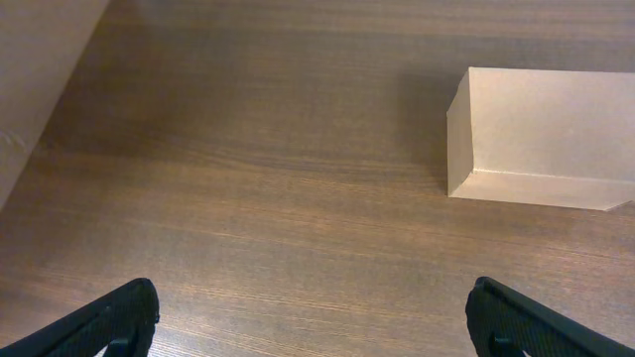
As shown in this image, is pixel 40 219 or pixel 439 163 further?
pixel 40 219

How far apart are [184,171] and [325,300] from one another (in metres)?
0.282

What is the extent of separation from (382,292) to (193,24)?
572 mm

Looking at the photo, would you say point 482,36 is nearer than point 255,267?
No

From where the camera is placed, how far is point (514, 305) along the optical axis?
0.074 metres

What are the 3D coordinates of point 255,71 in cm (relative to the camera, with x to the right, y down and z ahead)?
(-10.7, -18.2, 54.3)

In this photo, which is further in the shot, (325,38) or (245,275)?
(325,38)

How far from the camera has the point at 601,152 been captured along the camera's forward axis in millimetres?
329

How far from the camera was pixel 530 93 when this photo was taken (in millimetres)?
362

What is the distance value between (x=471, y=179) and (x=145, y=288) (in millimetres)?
353

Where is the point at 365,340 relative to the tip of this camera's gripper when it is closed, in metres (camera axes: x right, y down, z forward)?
(0.056, 0.157, 0.284)

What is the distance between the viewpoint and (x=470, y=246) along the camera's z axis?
1.330 feet

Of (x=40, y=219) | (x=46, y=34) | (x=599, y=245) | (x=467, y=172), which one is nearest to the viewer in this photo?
(x=467, y=172)

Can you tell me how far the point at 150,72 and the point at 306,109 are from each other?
0.975ft

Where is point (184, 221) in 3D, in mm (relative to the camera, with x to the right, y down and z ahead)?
(-192, 60, 457)

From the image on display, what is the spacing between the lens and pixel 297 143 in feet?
1.589

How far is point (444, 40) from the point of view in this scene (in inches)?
20.81

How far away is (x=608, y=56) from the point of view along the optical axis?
1.594 feet

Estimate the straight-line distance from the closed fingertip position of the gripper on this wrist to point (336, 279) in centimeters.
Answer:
32.7

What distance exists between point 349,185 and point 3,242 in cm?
51.9

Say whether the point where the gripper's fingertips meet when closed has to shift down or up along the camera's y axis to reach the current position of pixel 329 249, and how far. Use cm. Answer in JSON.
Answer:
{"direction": "down", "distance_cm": 5.8}

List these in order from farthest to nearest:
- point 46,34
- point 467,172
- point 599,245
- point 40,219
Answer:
point 46,34, point 40,219, point 599,245, point 467,172

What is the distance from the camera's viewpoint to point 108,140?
1.714 feet

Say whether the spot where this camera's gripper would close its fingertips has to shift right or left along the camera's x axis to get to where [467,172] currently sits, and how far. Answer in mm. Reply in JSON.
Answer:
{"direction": "right", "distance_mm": 167}

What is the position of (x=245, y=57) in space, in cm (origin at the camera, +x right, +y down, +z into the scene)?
(-12.8, -21.3, 55.8)

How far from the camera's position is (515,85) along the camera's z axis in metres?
0.368

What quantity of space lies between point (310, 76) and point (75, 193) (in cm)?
40.9
